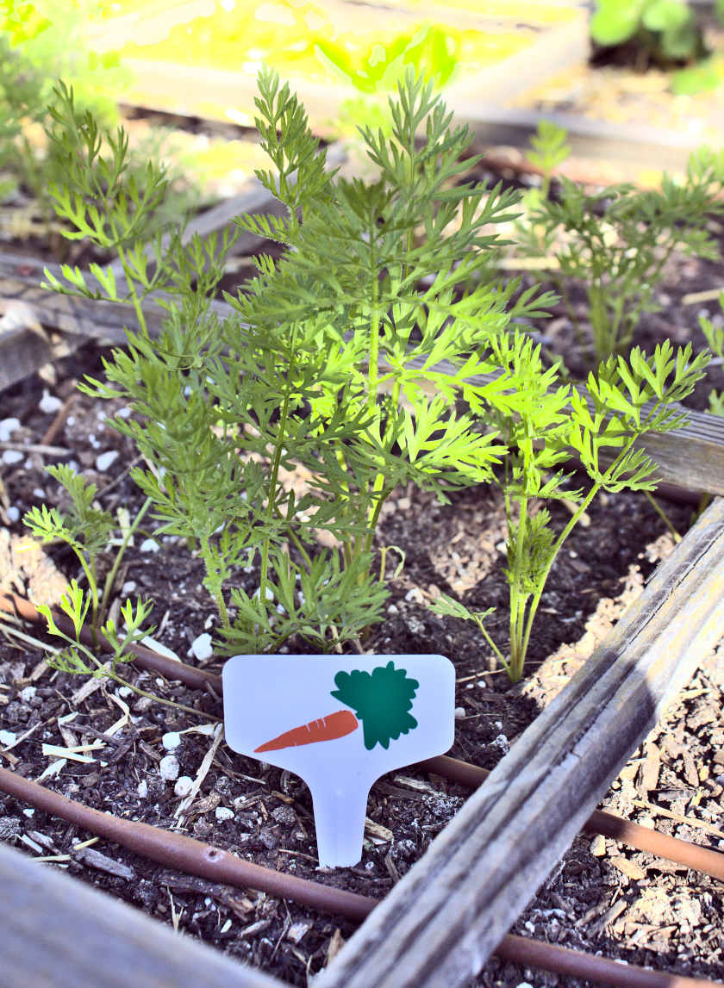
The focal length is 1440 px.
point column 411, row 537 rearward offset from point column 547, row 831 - 152 mm
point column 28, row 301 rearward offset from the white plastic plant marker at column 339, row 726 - 164 mm
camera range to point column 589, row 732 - 380 mm
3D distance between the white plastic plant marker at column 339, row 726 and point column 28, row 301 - 252 mm
